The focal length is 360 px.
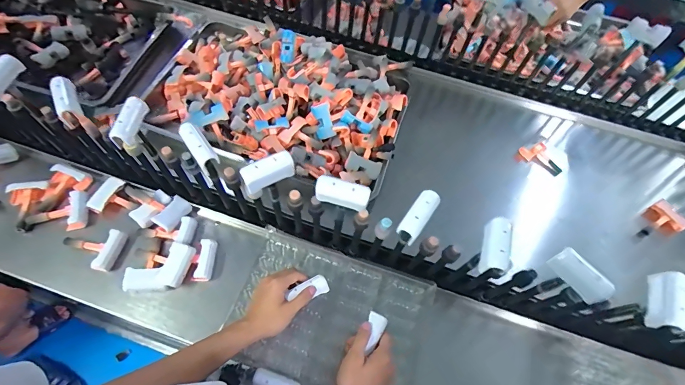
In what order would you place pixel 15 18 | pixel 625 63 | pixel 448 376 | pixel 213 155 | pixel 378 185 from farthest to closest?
1. pixel 15 18
2. pixel 625 63
3. pixel 378 185
4. pixel 448 376
5. pixel 213 155

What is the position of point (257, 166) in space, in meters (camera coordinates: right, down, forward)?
(-0.123, -0.038, 0.521)

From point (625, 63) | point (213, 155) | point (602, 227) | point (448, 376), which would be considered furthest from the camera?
point (602, 227)

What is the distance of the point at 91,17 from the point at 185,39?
1.146 feet

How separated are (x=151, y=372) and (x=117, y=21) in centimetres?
99.0

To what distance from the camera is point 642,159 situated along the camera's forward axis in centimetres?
106.6

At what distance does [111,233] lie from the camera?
704 mm

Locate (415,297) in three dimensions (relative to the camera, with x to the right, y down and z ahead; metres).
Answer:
(0.138, 0.200, 0.687)

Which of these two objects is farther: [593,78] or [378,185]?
[593,78]

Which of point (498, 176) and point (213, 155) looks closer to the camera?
point (213, 155)

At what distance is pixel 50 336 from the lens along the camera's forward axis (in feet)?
4.78

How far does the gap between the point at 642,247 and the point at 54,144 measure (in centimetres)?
138.0

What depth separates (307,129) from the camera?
2.695ft

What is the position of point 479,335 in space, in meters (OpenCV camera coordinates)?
(0.266, 0.277, 0.704)

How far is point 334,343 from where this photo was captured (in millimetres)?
639

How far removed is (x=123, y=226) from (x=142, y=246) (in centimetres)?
5.6

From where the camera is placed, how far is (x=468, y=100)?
3.609 feet

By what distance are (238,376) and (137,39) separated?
3.162 feet

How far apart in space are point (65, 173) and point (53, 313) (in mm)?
1012

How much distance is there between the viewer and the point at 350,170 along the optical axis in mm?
794

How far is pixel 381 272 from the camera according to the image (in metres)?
0.70

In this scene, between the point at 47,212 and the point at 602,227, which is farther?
the point at 602,227

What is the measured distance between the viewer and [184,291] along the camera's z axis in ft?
2.28
